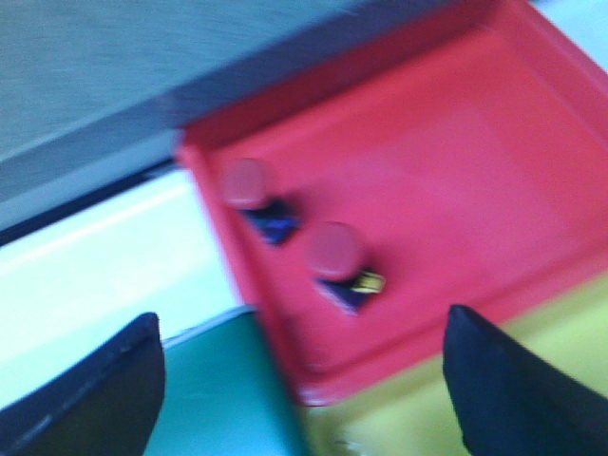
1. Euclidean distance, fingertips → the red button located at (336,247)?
The separation between the fingertips and the red button located at (336,247) measures 16.6 cm.
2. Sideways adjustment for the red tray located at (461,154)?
Laterally, the red tray located at (461,154) lies away from the gripper tips by 12.5 cm right.
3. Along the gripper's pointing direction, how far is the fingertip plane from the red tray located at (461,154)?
Along the gripper's pointing direction, the red tray located at (461,154) lies ahead of the fingertips by 27.7 cm.
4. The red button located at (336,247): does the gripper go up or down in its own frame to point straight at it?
In the gripper's frame, pointing straight at the red button located at (336,247) requires the gripper to move down.
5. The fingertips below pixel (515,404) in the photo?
No.
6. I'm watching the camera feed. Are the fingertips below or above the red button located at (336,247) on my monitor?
In the image, the fingertips are below the red button located at (336,247).
